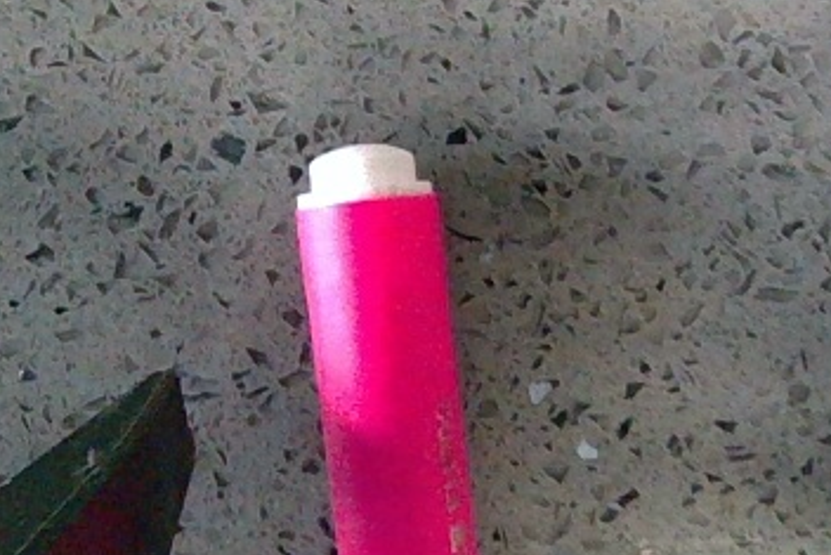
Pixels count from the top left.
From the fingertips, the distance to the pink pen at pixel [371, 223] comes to 2.8 centimetres.
